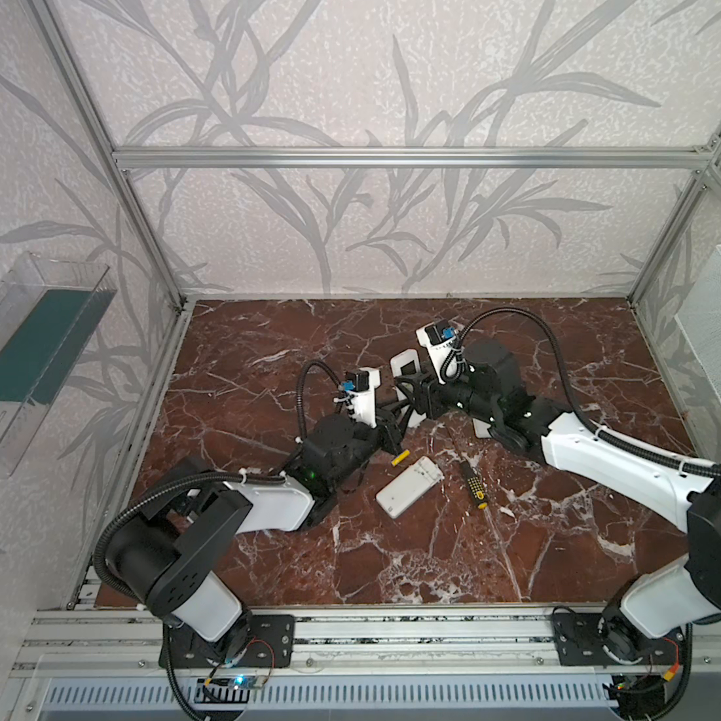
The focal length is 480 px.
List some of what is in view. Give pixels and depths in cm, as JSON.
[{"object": "black yellow screwdriver", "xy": [477, 489], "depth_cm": 89.7}]
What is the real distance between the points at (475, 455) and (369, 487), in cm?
22.2
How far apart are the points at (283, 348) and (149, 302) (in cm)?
34.6
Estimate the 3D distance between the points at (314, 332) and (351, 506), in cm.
44.7
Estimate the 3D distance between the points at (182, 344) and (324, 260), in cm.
40.0
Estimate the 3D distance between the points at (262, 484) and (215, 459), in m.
0.43
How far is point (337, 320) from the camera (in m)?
1.21
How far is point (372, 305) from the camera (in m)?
1.24
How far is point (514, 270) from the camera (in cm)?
124.0
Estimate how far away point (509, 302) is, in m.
1.25
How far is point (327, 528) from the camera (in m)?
0.88
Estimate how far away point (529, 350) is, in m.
1.15
